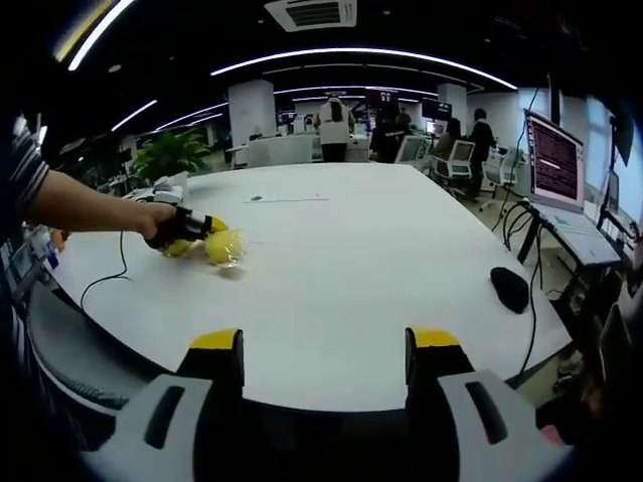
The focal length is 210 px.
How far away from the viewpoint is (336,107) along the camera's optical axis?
2.267m

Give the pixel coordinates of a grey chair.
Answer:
[70,342]

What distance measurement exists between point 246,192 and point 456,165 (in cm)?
254.0

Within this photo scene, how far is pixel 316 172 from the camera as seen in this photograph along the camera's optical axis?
0.940 m

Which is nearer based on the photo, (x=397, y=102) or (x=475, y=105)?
(x=397, y=102)

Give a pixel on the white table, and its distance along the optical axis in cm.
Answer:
[352,262], 36.5 cm

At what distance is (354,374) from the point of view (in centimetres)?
19.3

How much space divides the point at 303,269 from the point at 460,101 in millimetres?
5887

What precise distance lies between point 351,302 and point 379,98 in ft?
10.749

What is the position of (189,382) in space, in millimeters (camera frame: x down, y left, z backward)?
(54, 50, -55)

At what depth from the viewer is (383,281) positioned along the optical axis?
1.043 feet

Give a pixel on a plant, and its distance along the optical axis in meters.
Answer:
(171,153), 0.646 meters

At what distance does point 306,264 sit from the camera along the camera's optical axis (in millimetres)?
369

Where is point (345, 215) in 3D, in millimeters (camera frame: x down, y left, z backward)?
(-63, -60, -526)

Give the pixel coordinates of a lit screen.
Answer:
(555, 161)

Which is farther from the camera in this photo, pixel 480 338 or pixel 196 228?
pixel 196 228

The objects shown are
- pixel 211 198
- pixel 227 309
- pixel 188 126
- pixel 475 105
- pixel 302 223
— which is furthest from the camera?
pixel 188 126

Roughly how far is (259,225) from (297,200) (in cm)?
17.4

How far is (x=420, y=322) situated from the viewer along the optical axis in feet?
0.797

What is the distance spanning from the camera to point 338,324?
0.839 feet

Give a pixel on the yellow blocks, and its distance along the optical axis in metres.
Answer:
(223, 247), 0.373 metres

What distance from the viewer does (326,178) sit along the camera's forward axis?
83.0cm

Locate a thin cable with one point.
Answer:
(117, 276)
